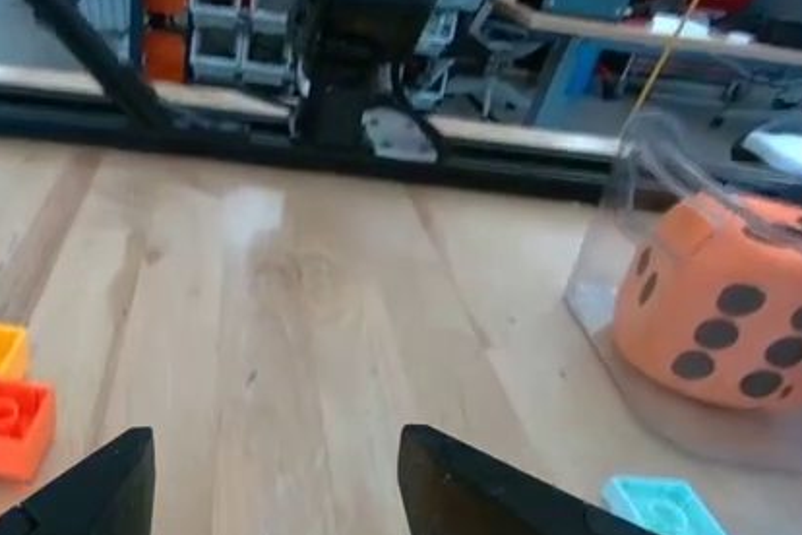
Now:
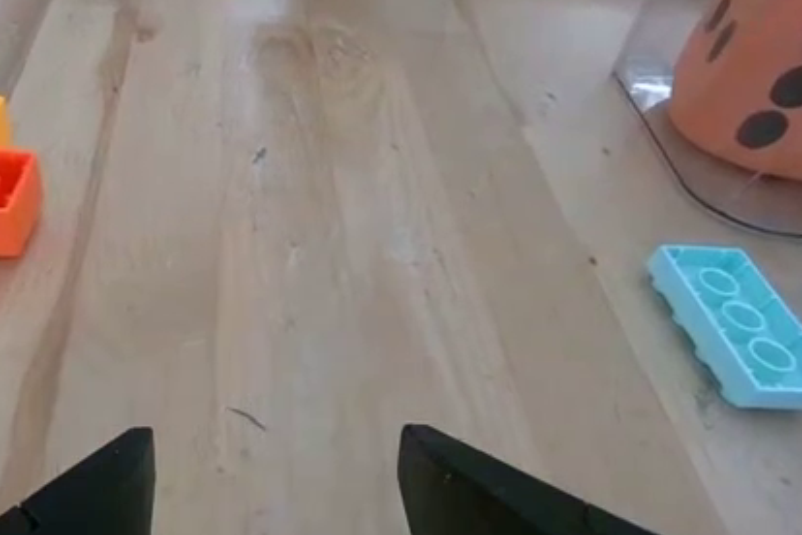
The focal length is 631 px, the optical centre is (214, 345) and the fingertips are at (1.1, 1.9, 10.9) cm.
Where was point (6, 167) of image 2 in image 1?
[26, 400]
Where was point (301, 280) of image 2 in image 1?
[288, 507]
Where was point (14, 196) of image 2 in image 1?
[32, 428]
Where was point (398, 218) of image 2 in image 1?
[377, 443]
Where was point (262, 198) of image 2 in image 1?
[254, 422]
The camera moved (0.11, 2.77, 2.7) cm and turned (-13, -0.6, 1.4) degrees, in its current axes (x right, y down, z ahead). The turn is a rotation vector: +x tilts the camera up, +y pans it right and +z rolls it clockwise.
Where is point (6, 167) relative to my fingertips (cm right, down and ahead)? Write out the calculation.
Match in image 1: (26, 400)
Lens distortion: small
Corrected for the turn = (26, 400) rotated by (13, 0.6, -1.4) degrees = (32, 261)
Shift in y = 261 - 167 = 94 px
Pixels from centre = 261 - 345 = -84 px
Depth = (focal length · move down - pixels from centre · move ahead) / shift = (631 · 2.77 - (-84) · 2.7) / 94 = (1747.87 - (-226.8)) / 94 = 1974.67 / 94 = 21.0 cm
Right of the camera = (x - centre x) · depth / focal length = (6 - 214) · 21.0 / 631 = -6.9 cm
Down from the camera = (y - centre y) · depth / focal length = (167 - 345) · 21.0 / 631 = -5.9 cm
Offset = (right, down, depth) - fingertips = (-6.9, -5.9, 21.0) - (1.1, 1.9, 10.9) = (-8.0, -7.8, 10.1) cm
Is that point where the fingertips would close? no
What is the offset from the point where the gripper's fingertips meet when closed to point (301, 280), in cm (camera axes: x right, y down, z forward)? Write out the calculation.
Match in image 1: (288, 507)
Lens distortion: small
Corrected for the turn = (288, 507) rotated by (13, 0.6, -1.4) degrees = (294, 359)
Shift in y = 359 - 280 = 79 px
Pixels from centre = 359 - 345 = 14 px
Depth = (focal length · move down - pixels from centre · move ahead) / shift = (631 · 2.77 - 14 · 2.7) / 79 = (1747.87 - 37.8) / 79 = 1710.07 / 79 = 21.6 cm
Right of the camera = (x - centre x) · depth / focal length = (301 - 214) · 21.6 / 631 = 3.0 cm
Down from the camera = (y - centre y) · depth / focal length = (280 - 345) · 21.6 / 631 = -2.2 cm
Offset = (right, down, depth) - fingertips = (3.0, -2.2, 21.6) - (1.1, 1.9, 10.9) = (1.9, -4.1, 10.7) cm
Is that point where the fingertips would close? no
